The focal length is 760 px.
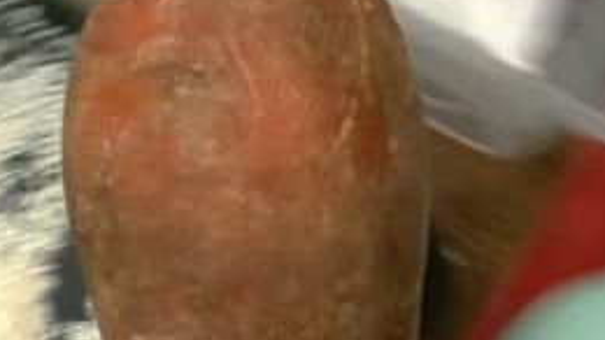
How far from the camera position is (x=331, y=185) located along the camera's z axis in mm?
61

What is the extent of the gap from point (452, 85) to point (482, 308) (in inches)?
3.58

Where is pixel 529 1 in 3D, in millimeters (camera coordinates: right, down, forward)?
(83, -61, 284)

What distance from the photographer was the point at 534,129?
30.3 centimetres

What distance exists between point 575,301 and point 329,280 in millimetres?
268

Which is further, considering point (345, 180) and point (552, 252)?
point (552, 252)

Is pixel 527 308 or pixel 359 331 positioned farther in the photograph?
pixel 527 308

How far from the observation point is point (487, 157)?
307 millimetres

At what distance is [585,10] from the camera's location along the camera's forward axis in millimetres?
303

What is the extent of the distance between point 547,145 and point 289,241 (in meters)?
0.27

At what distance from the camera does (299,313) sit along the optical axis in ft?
0.20

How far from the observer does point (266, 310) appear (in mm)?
61

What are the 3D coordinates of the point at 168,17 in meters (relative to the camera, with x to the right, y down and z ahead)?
(-0.011, -0.012, 0.064)

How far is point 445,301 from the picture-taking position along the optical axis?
30.5 centimetres

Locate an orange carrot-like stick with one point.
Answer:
(240, 261)

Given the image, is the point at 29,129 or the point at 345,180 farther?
the point at 29,129

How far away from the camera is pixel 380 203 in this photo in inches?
2.51
